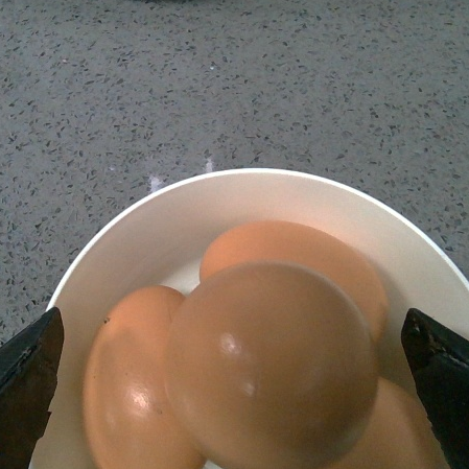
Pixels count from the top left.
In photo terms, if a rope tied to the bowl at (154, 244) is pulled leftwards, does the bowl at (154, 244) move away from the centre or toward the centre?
Away from the centre.
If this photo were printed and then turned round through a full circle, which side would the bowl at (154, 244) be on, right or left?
Left.
